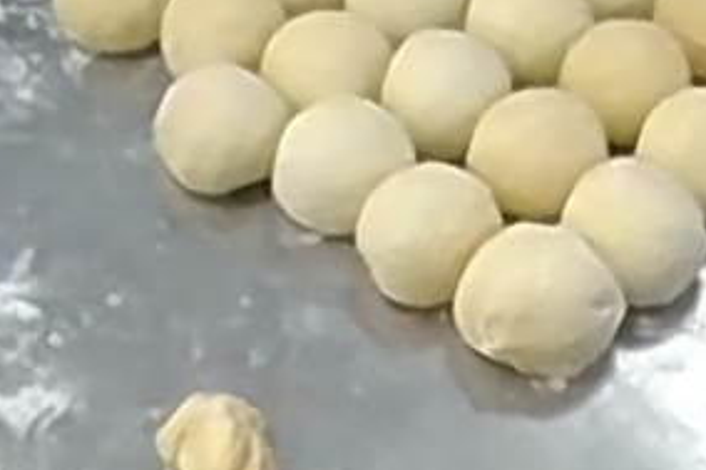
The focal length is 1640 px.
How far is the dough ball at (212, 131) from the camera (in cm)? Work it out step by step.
Endpoints: (152, 124), (287, 124)
Physical size ≈ 4.6 cm
Size in pixels = 287 - 152 = 135 px
Distance from the camera = focal length · physical size / size in pixels = 1640 · 4.6 / 135 = 55.9 cm
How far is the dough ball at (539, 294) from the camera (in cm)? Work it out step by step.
Endpoints: (467, 264), (616, 337)
Physical size ≈ 5.2 cm
Size in pixels = √((616 - 467)² + (337 - 264)²) = 166 px
Distance from the camera = focal length · physical size / size in pixels = 1640 · 5.2 / 166 = 51.4 cm
